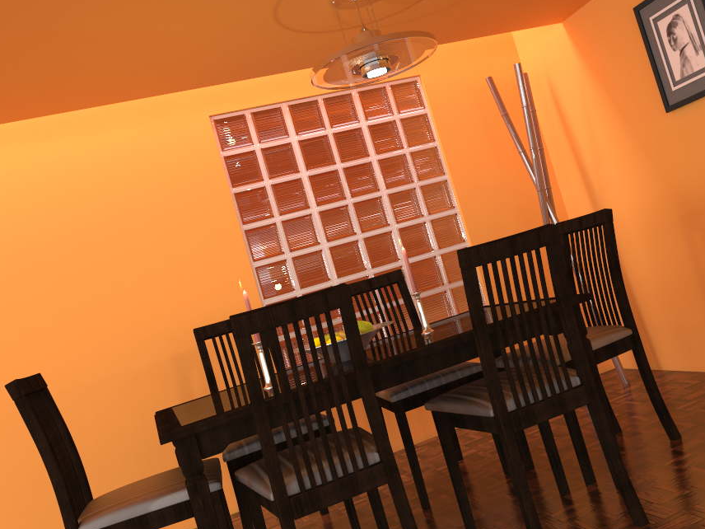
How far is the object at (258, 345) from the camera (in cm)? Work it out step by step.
Opposite edges: (241, 280), (268, 394)
True size ≈ 33.7 cm
Size in the image = √((268 - 241)² + (394 - 280)²) = 117 px
Focal length ≈ 730 px
Depth = focal length × true size / size in the image = 730 × 33.7 / 117 = 210.3 cm
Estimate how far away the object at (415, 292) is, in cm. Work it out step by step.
Opposite edges: (399, 239), (425, 336)
True size ≈ 32.5 cm
Size in the image = √((425 - 399)² + (336 - 239)²) = 100 px
Depth = focal length × true size / size in the image = 730 × 32.5 / 100 = 237.2 cm
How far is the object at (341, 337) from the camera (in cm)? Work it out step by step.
Opposite edges: (317, 353), (391, 322)
True size ≈ 24.8 cm
Size in the image = √((391 - 317)² + (353 - 322)²) = 80 px
Depth = focal length × true size / size in the image = 730 × 24.8 / 80 = 226.3 cm
